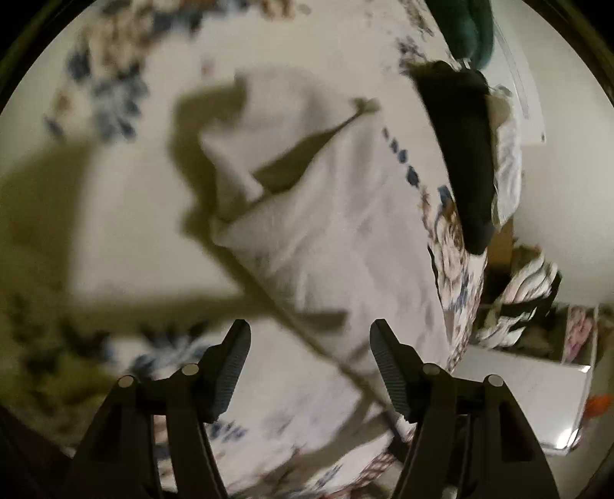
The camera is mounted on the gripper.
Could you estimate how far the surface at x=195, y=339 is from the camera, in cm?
10.7 cm.
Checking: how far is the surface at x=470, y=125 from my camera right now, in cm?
23.1 cm.
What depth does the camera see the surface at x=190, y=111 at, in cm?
8.8 cm.
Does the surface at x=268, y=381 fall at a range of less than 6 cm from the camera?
No.
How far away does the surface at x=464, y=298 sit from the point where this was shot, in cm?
39.1 cm.
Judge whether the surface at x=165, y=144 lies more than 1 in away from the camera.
Yes.
